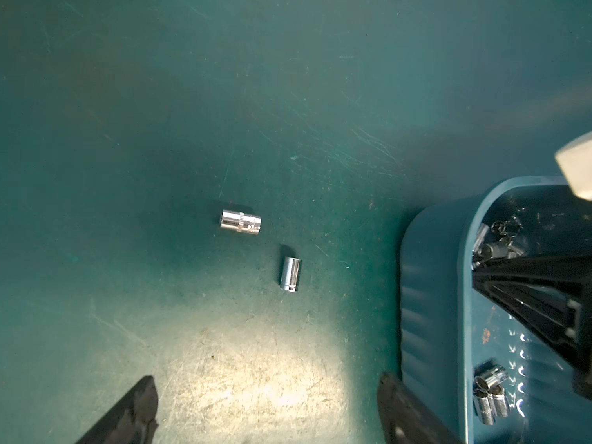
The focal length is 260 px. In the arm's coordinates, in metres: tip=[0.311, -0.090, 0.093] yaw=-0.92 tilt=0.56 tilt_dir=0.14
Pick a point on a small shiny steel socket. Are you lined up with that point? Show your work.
Small shiny steel socket: pixel (236, 221)
Spot straight below the gripper: (233, 302)
Error right in the picture ≈ 0.001 m
Error up in the picture ≈ 0.049 m
Picture right, in the arm's axes = (cos(yaw), sin(yaw)) = (cos(-0.92), sin(-0.92)) = (0.606, -0.796)
Picture up, in the arm's axes = (-sin(yaw), cos(yaw)) = (0.796, 0.606)
Move = error right × picture right + error up × picture up = 0.001 × (0.606, -0.796) + 0.049 × (0.796, 0.606) = (0.040, 0.029) m
New position = tip + move = (0.311, -0.090) + (0.040, 0.029) = (0.351, -0.061) m
Length of the move = √(0.040² + 0.029²) = 0.049 m
Lined up (within 0.02 m)? 0.049 ≥ 0.02, so no
